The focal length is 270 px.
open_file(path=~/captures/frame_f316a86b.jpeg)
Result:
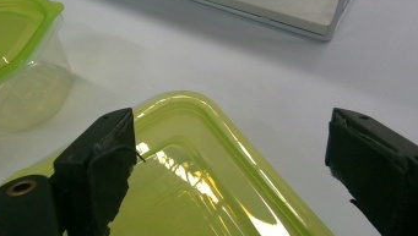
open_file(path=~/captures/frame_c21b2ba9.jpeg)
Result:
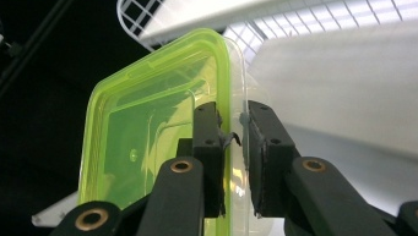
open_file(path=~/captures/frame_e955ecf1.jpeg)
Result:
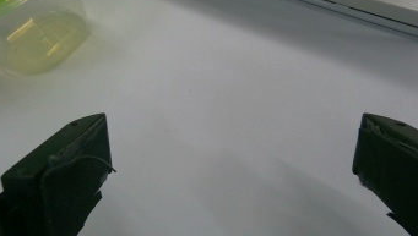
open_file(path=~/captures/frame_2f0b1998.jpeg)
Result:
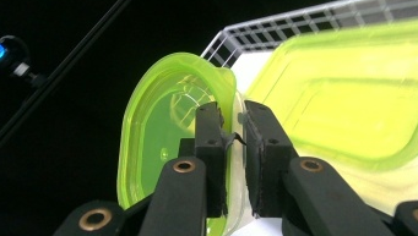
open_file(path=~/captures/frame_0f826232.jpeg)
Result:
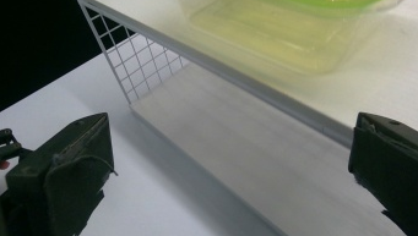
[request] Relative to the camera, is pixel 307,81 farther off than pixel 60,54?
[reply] No.
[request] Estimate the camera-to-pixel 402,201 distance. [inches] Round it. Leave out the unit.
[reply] 3
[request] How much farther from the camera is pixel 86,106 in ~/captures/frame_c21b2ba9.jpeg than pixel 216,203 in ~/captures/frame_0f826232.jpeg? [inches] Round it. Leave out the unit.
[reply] 34
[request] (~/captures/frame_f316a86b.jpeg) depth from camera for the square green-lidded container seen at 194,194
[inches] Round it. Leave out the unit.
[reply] 6
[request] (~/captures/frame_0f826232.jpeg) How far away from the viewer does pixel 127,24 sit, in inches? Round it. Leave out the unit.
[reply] 10
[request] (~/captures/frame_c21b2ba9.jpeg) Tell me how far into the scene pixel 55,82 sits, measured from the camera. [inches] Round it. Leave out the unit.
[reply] 43
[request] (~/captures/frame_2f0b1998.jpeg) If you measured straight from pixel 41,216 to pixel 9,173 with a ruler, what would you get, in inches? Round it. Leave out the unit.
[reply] 9
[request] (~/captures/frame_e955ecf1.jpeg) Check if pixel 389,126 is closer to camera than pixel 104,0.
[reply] Yes.
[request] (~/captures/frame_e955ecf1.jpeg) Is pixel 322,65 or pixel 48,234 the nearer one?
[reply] pixel 48,234
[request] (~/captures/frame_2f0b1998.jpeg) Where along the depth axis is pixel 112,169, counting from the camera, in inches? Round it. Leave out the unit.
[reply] 50
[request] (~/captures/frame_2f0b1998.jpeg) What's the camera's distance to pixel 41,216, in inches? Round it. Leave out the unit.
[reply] 44
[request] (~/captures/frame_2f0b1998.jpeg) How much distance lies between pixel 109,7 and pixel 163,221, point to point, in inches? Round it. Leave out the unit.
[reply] 49
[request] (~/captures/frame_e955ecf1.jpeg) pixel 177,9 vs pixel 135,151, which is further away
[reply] pixel 177,9
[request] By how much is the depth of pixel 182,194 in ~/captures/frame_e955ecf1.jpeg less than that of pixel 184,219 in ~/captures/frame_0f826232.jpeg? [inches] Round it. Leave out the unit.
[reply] 7
